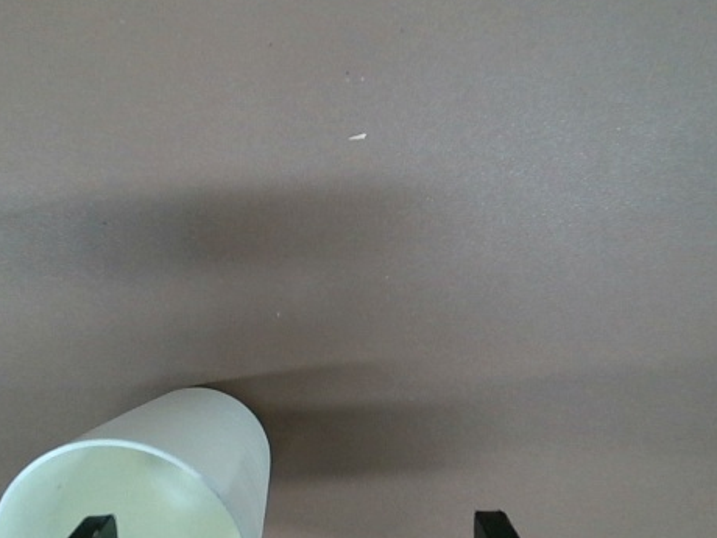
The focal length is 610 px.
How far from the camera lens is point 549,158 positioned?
224 mm

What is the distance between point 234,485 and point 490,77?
0.164 metres

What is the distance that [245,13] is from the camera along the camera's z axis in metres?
0.223

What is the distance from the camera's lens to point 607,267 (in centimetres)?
22.7

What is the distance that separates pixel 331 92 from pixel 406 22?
0.036 meters

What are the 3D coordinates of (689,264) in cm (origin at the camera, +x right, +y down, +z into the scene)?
(12.2, -0.2, 22.6)

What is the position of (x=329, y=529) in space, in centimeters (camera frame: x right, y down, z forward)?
(-1.2, 10.8, 24.3)

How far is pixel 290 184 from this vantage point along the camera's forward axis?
0.751 ft

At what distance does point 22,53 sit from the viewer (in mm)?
227

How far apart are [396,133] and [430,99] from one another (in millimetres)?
17

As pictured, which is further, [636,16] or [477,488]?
[477,488]

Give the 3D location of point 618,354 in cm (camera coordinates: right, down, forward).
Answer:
(9.9, 3.3, 23.1)

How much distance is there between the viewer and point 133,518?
0.214 metres

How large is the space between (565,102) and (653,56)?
0.033 metres

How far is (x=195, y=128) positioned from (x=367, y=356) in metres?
0.109

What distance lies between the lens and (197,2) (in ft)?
0.732

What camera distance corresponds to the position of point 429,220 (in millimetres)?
228

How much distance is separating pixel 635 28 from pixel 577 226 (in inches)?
2.79

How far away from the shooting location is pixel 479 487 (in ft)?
0.783
